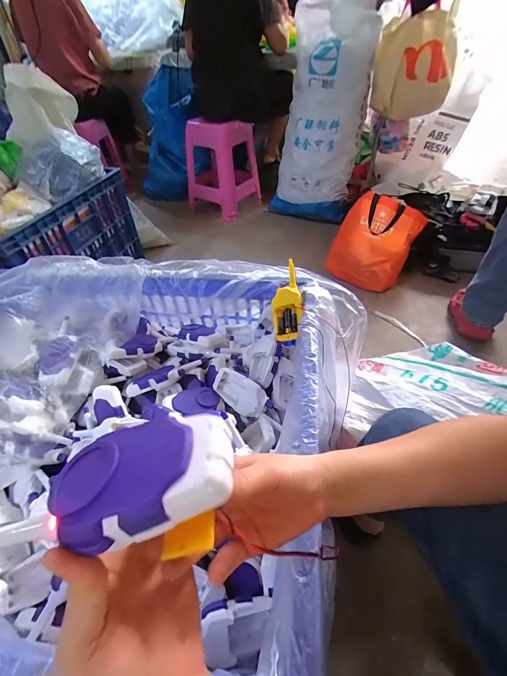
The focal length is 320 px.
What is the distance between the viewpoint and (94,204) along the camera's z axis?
1207 mm

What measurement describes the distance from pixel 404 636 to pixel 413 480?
52.2 centimetres

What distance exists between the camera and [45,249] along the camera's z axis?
3.405ft

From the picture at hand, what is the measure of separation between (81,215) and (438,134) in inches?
72.20

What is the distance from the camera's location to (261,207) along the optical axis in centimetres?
184.7

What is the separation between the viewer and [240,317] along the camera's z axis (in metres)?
0.752

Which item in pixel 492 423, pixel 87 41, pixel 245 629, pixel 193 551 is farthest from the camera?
pixel 87 41

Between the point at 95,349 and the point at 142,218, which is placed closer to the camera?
the point at 95,349

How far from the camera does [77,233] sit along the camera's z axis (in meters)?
1.146

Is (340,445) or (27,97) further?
(27,97)

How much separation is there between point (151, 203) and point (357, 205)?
147.1cm

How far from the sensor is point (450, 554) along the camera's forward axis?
0.325 m

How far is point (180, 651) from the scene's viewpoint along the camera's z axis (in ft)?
0.602

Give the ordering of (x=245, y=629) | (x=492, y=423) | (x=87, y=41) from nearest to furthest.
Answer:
(x=492, y=423) → (x=245, y=629) → (x=87, y=41)

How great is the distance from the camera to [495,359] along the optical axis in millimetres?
1106

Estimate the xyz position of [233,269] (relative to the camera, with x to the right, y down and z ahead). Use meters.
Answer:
(-0.044, -0.154, 0.710)

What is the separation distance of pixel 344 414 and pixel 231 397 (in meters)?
0.267

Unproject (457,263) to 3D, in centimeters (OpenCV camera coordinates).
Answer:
(86.6, -31.4, 134.0)

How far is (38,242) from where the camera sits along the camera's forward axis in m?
1.011

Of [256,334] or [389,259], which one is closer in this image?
[256,334]

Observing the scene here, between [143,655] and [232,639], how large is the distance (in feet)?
1.006

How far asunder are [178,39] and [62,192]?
4.265ft

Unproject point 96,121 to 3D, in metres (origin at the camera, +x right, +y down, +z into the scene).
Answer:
(-0.926, -1.275, 1.865)
